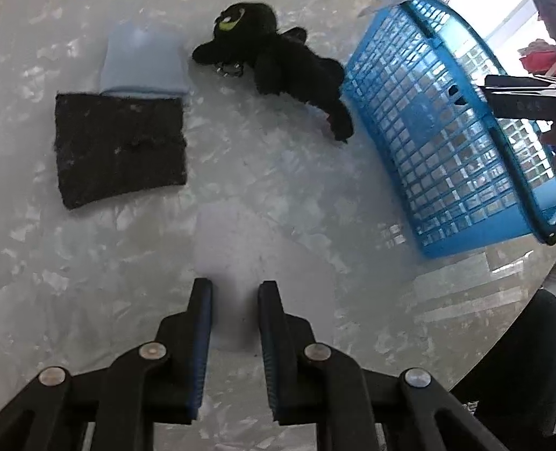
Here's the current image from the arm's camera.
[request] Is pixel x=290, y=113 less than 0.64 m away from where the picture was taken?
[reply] Yes
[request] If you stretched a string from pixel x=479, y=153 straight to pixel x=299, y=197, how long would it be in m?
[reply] 0.143 m
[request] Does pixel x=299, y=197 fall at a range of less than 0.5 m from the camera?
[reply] Yes
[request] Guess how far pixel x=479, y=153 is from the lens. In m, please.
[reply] 0.203 m
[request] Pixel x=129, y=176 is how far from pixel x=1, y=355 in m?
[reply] 0.138 m
